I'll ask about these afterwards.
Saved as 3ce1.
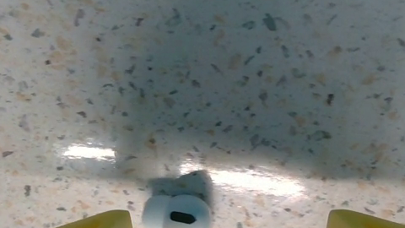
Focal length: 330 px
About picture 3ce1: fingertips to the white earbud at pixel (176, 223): 17 millimeters.
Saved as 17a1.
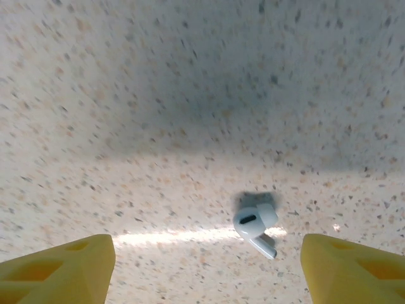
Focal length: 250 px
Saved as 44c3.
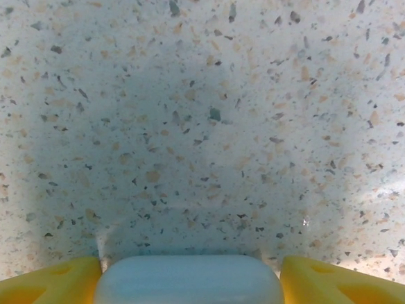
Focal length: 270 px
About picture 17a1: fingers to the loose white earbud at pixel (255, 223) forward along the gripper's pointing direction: 23 millimeters.
